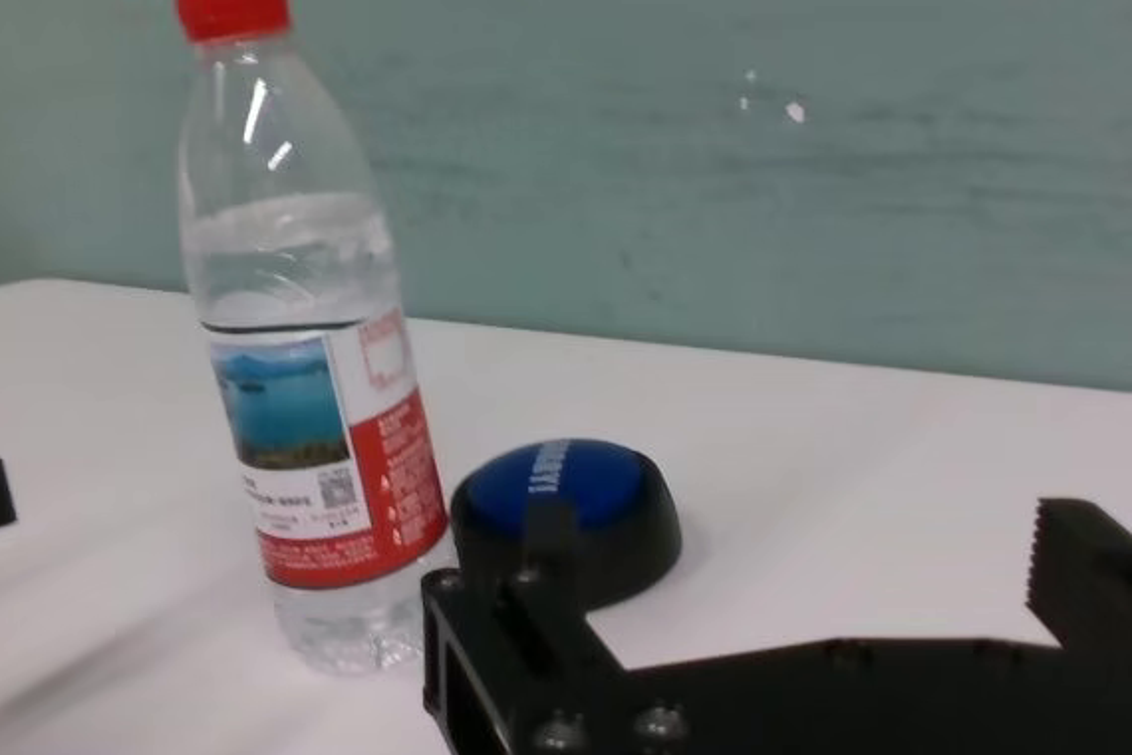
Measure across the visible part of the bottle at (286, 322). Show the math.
True span: about 5.8 cm
Endpoints: (211, 341), (398, 295)
Span in the image = sqrt((398 - 211)^2 + (341 - 295)^2) = 193 px
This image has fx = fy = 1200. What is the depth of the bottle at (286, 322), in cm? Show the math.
Distance = focal length * true span / span in the image = 1200 * 5.8 / 193 = 36.1 cm
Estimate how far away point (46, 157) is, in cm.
97.6
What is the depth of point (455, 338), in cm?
71.5
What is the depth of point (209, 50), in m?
0.35
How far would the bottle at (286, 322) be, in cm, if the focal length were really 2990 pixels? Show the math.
Distance = focal length * true span / span in the image = 2990 * 5.8 / 193 = 89.9 cm
